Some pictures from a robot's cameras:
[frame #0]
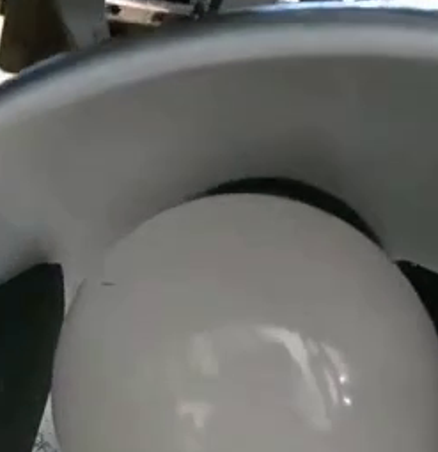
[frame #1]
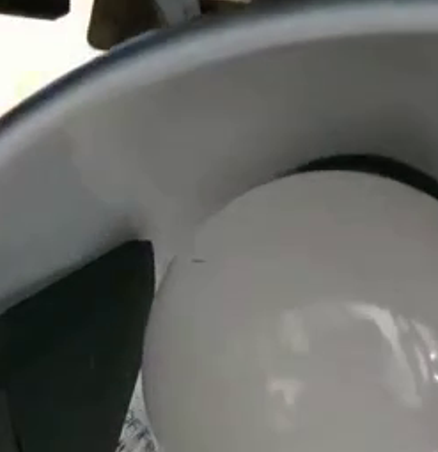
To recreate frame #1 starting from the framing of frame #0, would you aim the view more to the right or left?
left
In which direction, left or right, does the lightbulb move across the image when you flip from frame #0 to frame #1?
right
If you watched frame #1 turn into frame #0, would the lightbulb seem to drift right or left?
left
